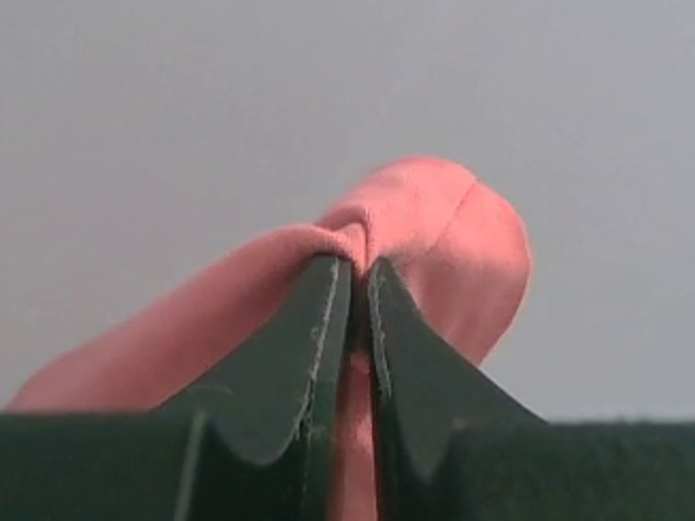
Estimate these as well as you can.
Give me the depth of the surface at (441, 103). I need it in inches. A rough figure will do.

16

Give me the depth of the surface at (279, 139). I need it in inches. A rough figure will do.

16

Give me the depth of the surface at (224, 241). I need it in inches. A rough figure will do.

17

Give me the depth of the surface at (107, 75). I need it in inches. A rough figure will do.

15

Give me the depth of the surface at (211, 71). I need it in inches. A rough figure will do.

15

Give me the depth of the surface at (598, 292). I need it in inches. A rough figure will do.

20

